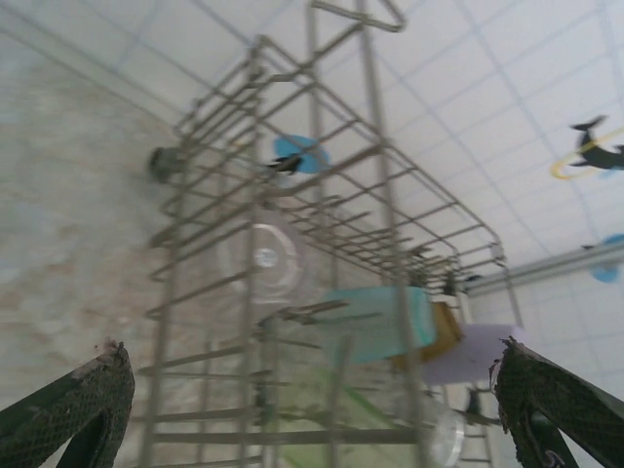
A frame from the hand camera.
Input: Is the spot at <569, 287> farther from the camera than the teal cup at <380, 322>?
Output: Yes.
Input: The spot at <453, 359> — depth? Measure in centimeters. Just the number.
Output: 49.4
Input: Work out how far the spot at <214, 383> is from the teal cup at <380, 322>. Measure in centimeters. Just the number.
Output: 15.9
Input: How far is the spot at <262, 263> from me, looking through this camera? Measure in centimeters. Just the number.
Output: 24.6
Input: Camera-wise, the spot at <606, 231> or the spot at <103, 58>, which is closer?
Output: spot at <103, 58>
Input: How far away does the spot at <214, 383> sit from the point where this was shot? Measure in centimeters. Just the number.
Output: 33.4
Input: how far away is the spot at <262, 263> from the spot at <569, 287>
Measure in centimeters. Just the number.
Output: 82.2
